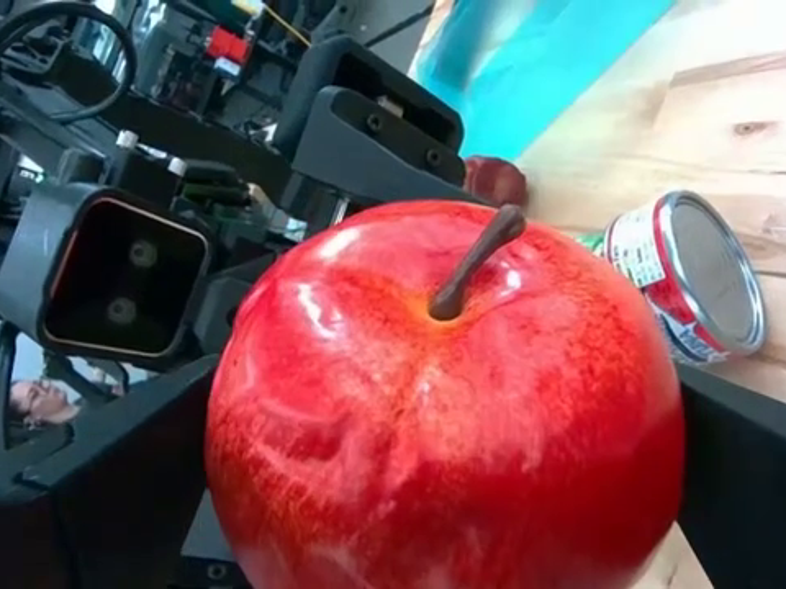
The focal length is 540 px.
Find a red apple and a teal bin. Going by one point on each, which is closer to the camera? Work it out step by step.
Red apple: pixel (442, 455), depth ≈ 6.6 cm
Teal bin: pixel (511, 87), depth ≈ 43.8 cm
Depths: 6.6 < 43.8
Closer: red apple
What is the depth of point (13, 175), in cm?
19.2
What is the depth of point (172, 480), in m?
0.08
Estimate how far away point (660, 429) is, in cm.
7.4
